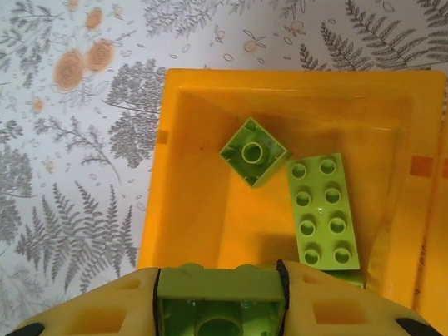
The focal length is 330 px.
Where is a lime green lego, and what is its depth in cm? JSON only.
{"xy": [253, 151], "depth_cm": 19.9}
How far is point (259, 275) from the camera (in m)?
0.079
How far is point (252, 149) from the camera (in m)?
0.199
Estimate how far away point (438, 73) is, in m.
0.114
